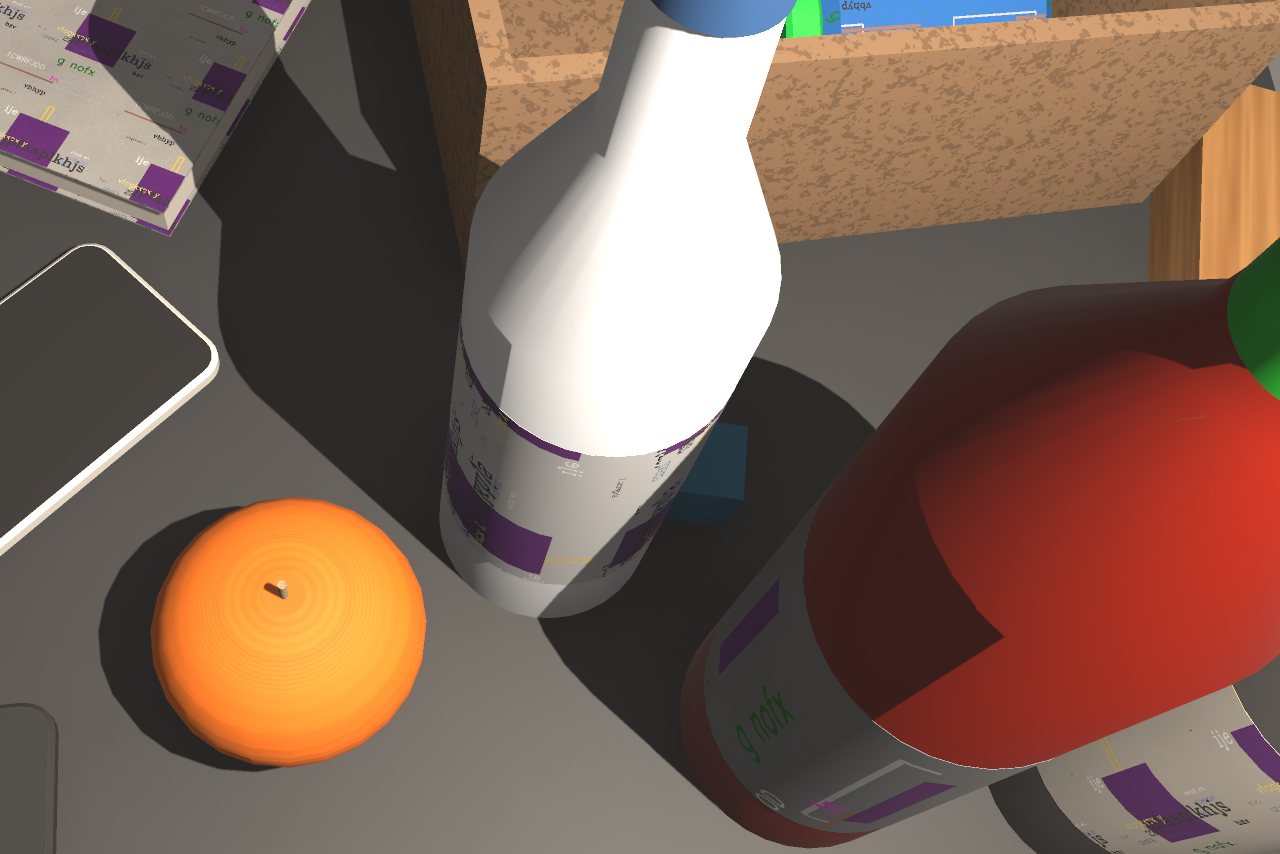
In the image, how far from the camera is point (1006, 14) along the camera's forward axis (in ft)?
1.747

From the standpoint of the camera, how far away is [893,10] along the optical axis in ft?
1.706

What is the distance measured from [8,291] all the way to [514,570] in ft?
0.716

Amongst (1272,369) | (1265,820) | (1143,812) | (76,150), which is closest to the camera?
(1272,369)

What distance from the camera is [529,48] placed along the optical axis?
57.7 centimetres

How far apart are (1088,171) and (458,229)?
0.259 metres

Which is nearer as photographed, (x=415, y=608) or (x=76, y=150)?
(x=415, y=608)

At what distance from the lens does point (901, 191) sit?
1.789ft

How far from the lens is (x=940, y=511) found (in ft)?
0.856

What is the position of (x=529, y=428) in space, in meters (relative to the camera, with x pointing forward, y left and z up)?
(0.345, 0.028, 0.000)

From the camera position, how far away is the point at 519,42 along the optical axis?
1.894 ft

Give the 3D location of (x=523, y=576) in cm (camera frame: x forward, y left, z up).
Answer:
(44.4, 3.8, -4.8)

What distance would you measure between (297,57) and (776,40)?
0.360m

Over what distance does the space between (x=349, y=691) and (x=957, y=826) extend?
21.9 cm

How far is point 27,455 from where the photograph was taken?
1.530 feet

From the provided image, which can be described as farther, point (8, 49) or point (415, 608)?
point (8, 49)

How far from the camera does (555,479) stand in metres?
0.365

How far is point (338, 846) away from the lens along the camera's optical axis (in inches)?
17.37

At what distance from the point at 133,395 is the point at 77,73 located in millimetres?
133

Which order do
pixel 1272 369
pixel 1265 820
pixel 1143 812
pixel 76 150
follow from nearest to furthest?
pixel 1272 369 < pixel 1265 820 < pixel 1143 812 < pixel 76 150

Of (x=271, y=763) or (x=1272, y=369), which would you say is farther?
(x=271, y=763)

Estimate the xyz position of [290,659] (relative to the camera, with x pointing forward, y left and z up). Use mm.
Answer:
(390, 99, -66)
